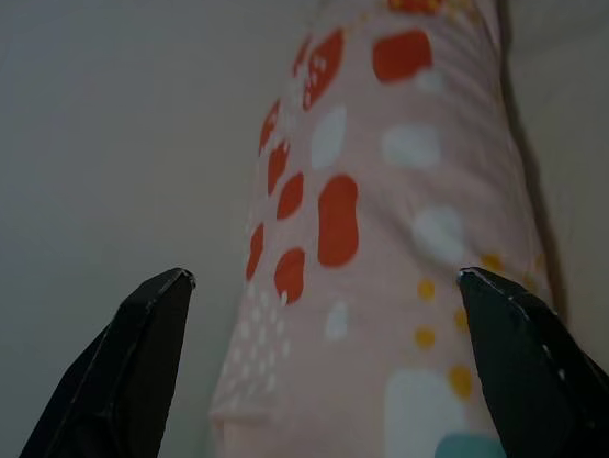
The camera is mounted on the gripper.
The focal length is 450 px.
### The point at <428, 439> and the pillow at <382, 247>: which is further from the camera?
For the point at <428, 439> versus the pillow at <382, 247>, the deeper object is the pillow at <382, 247>.

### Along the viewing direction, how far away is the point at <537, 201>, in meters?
Along the camera's viewing axis, the point at <537, 201> is 0.352 meters out.

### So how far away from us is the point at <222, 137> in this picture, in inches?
The point at <222, 137> appears at a camera distance of 33.5 inches.

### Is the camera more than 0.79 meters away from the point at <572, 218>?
no

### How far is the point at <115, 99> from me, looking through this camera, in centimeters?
The point at <115, 99> sits 80.9 centimeters from the camera.

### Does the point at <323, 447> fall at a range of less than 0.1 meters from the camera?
no

